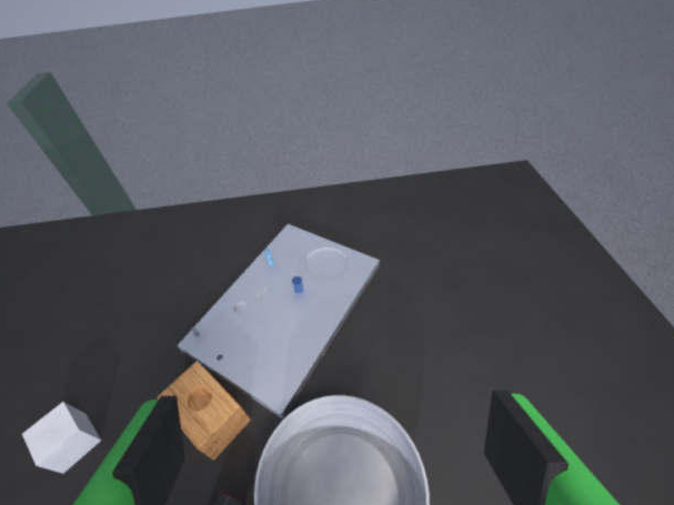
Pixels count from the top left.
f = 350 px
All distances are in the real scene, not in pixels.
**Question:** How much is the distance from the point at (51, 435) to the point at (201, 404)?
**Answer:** 5.1 in.

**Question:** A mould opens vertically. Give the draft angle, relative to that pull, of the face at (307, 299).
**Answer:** 90 degrees.

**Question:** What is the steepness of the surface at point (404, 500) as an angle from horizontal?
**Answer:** 67 degrees.

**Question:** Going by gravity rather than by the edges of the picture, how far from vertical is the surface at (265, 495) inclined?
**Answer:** 8 degrees.

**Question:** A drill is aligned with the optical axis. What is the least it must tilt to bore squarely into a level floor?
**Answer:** 41 degrees.

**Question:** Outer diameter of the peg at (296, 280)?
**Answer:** 0.5 in.

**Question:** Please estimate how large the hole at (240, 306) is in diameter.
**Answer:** 0.6 in.

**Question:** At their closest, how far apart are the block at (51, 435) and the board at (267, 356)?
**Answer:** 4.0 in.

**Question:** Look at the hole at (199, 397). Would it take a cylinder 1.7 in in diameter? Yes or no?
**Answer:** No.

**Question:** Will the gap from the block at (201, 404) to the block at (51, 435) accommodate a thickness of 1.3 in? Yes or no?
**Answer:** Yes.

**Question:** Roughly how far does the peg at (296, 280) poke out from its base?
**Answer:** 0.7 in.

